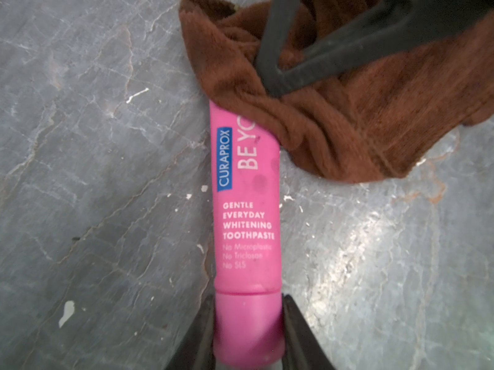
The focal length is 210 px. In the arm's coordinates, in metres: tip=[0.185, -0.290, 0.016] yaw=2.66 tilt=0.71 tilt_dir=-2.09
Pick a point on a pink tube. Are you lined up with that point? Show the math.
Pink tube: pixel (248, 339)
Where the gripper would land, going straight down: (248, 303)
Offset right in the picture ≈ -0.001 m
Offset up in the picture ≈ -0.005 m
Picture right, in the arm's axes = (cos(yaw), sin(yaw)) = (cos(2.66), sin(2.66)) = (-0.886, 0.463)
Picture up, in the arm's axes = (-sin(yaw), cos(yaw)) = (-0.463, -0.886)
Move = offset right * picture right + offset up * picture up = -0.001 * (-0.886, 0.463) + (-0.005) * (-0.463, -0.886) = (0.003, 0.004) m
Goal = tip + move = (0.185, -0.290) + (0.003, 0.004) = (0.188, -0.286) m
Length of the move = sqrt(0.003^2 + 0.004^2) = 0.005 m
Lined up (within 0.02 m)? 0.005 < 0.02, so yes
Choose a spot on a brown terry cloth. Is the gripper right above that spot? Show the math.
Brown terry cloth: pixel (355, 126)
Where the gripper would land, going straight down: (248, 303)
Offset right in the picture ≈ 0.055 m
Offset up in the picture ≈ 0.080 m
Picture right, in the arm's axes = (cos(yaw), sin(yaw)) = (cos(2.66), sin(2.66)) = (-0.886, 0.463)
Picture up, in the arm's axes = (-sin(yaw), cos(yaw)) = (-0.463, -0.886)
Move = offset right * picture right + offset up * picture up = 0.055 * (-0.886, 0.463) + 0.080 * (-0.463, -0.886) = (-0.086, -0.045) m
Goal = tip + move = (0.185, -0.290) + (-0.086, -0.045) = (0.099, -0.335) m
Length of the move = sqrt((-0.086)^2 + (-0.045)^2) = 0.097 m
Lined up (within 0.02 m)? 0.097 >= 0.02, so no
